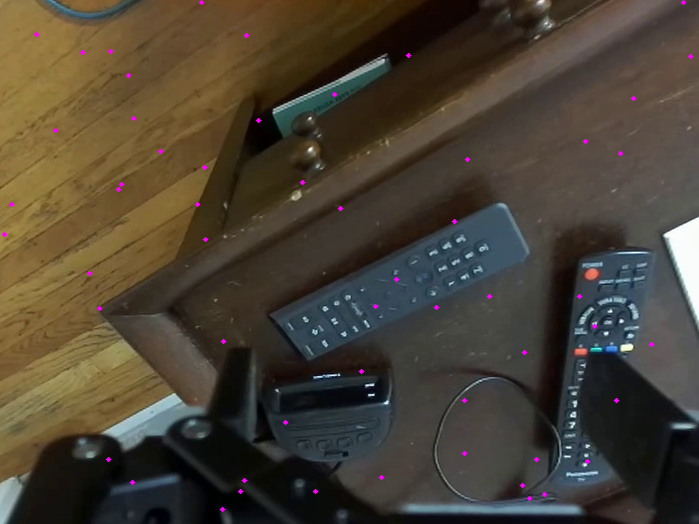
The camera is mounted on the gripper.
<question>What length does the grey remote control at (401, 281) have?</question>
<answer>0.170 m.</answer>
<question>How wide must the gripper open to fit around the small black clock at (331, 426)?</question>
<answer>0.093 m.</answer>
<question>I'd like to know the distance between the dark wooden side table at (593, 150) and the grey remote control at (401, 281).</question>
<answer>0.144 m.</answer>
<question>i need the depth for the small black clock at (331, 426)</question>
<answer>0.450 m.</answer>
